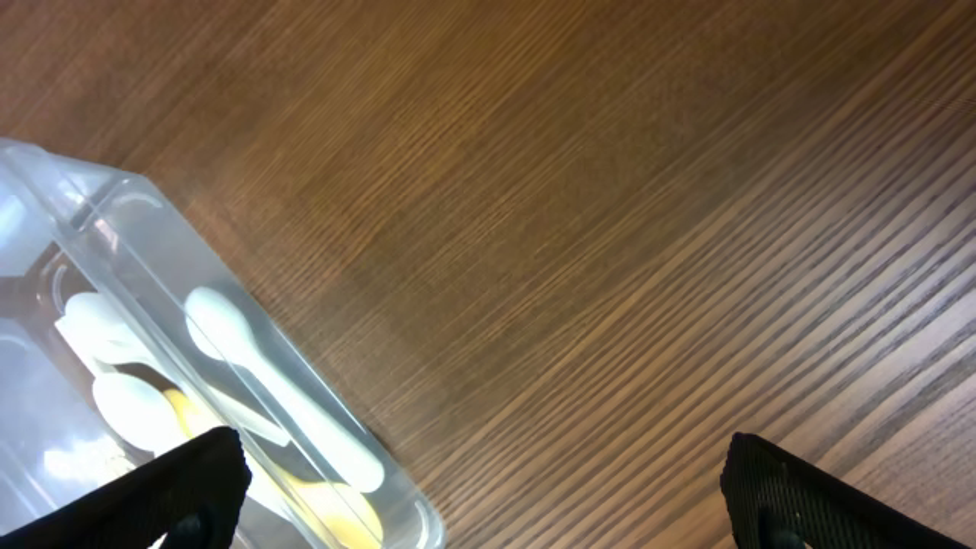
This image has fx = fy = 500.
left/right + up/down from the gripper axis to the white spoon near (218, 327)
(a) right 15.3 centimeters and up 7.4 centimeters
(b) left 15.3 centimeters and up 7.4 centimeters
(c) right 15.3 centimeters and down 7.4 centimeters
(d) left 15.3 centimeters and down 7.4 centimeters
(d)

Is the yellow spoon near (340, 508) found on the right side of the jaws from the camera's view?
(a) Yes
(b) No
(b)

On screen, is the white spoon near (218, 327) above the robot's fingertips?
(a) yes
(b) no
(a)

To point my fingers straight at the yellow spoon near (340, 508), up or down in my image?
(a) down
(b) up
(a)

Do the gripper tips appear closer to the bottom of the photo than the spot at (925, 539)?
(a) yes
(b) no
(b)

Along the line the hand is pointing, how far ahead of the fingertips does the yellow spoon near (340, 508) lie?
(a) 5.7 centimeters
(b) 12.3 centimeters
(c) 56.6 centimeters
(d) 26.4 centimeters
(b)

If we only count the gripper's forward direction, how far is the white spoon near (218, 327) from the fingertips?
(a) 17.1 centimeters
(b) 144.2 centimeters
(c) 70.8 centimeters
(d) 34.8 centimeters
(a)

